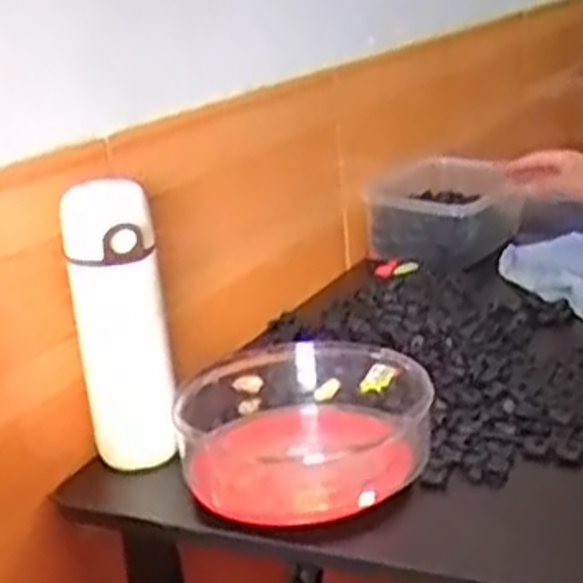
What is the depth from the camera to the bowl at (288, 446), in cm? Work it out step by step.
Opposite edges: (177, 434), (431, 434)
True size across the line of sight ≈ 20.4 cm
Apparent size = 431 - 177 = 254 px
Focal length ≈ 1030 px
Distance = focal length × true size / apparent size = 1030 × 20.4 / 254 = 82.7 cm
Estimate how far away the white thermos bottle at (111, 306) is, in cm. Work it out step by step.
Opposite edges: (101, 177), (146, 469)
True size across the line of sight ≈ 22.8 cm
Apparent size = √((146 - 101)² + (469 - 177)²) = 295 px
Distance = focal length × true size / apparent size = 1030 × 22.8 / 295 = 79.6 cm
